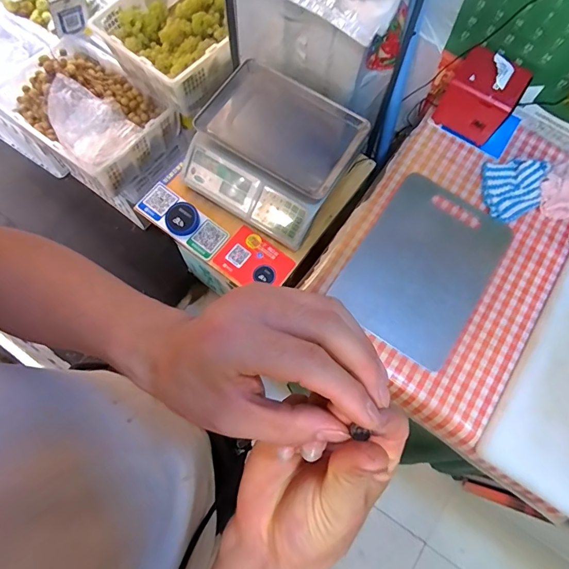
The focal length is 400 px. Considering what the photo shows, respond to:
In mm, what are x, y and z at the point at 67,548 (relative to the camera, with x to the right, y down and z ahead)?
(-133, 162, 248)

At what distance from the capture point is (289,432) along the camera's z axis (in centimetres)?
20.2

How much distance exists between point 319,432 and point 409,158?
780 mm

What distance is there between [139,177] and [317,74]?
0.724m

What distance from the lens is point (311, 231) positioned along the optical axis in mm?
981

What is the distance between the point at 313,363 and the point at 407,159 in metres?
0.777

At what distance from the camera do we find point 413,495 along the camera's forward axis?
1423 mm

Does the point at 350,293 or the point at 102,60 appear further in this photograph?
the point at 102,60

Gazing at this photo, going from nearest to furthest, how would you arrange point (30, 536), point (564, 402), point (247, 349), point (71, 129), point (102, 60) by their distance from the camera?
point (247, 349), point (30, 536), point (564, 402), point (71, 129), point (102, 60)

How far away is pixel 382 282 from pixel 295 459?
560mm

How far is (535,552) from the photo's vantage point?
1.285m

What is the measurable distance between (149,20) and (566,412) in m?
1.420

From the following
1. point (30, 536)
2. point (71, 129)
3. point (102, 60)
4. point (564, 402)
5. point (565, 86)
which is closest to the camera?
point (30, 536)

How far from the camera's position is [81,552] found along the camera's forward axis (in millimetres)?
255

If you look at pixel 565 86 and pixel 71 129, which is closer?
pixel 565 86

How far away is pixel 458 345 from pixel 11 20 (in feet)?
6.236

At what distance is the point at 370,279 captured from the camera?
77.0 cm

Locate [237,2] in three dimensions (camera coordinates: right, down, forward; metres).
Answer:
(-0.105, -0.627, 0.897)

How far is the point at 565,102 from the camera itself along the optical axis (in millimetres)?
771

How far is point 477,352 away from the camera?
727 millimetres

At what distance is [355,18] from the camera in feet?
2.280

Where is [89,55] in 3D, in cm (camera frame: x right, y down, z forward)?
(-69.0, -81.0, 142.8)

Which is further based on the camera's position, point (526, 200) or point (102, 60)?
point (102, 60)
